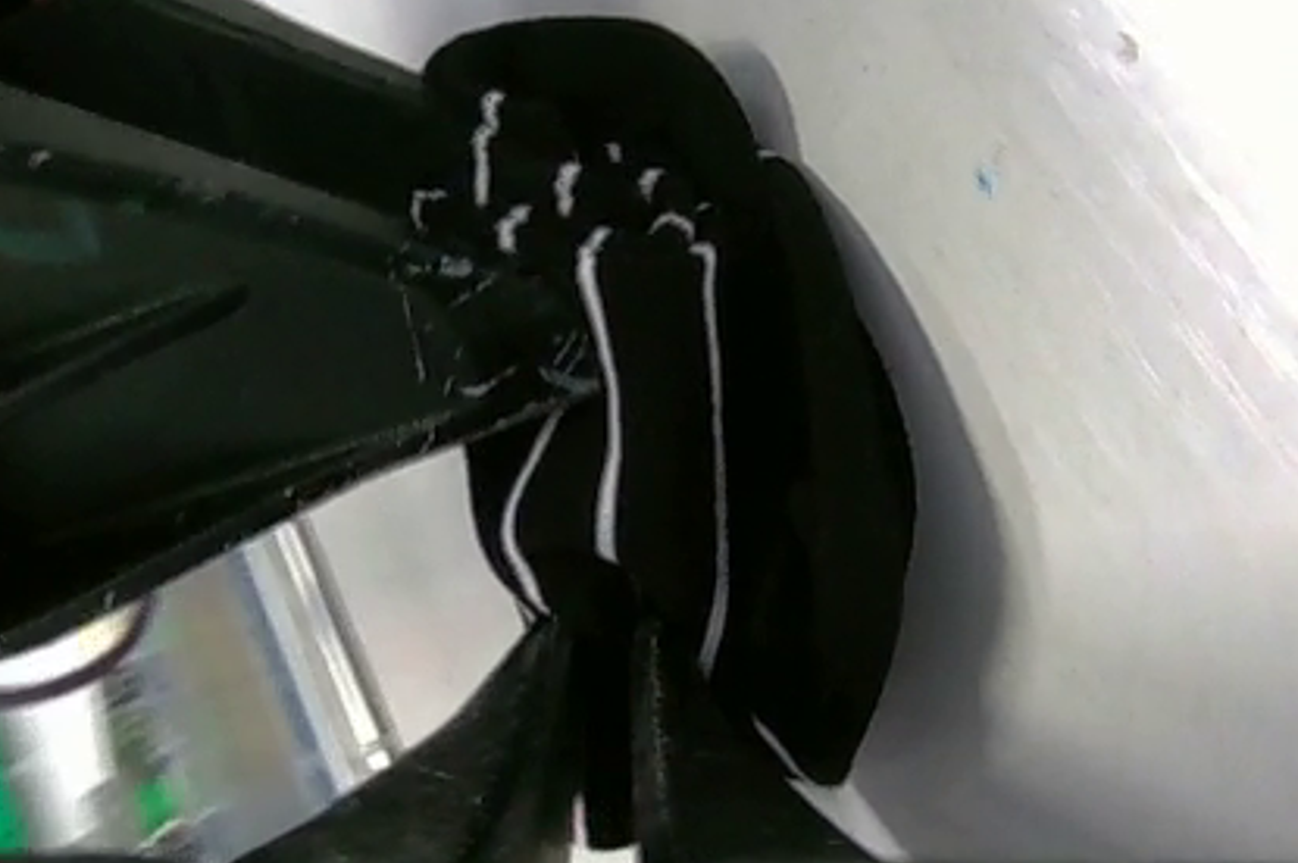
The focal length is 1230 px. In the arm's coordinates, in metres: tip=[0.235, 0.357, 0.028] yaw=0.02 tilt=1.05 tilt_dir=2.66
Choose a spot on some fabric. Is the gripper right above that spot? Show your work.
Fabric: pixel (730, 495)
Spot straight below the gripper: (718, 605)
Error right in the picture ~ 0.016 m
Error up in the picture ~ 0.025 m
Picture right, in the arm's axes = (cos(yaw), sin(yaw)) = (cos(0.02), sin(0.02)) = (1.000, 0.020)
Picture up, in the arm's axes = (-sin(yaw), cos(yaw)) = (-0.020, 1.000)
Move = error right * picture right + error up * picture up = 0.016 * (1.000, 0.020) + 0.025 * (-0.020, 1.000) = (0.015, 0.025) m
Target = tip + move = (0.235, 0.357) + (0.015, 0.025) = (0.250, 0.382) m
Length of the move = sqrt(0.015**2 + 0.025**2) = 0.029 m
Lined up (within 0.02 m)? 0.029 >= 0.02, so no
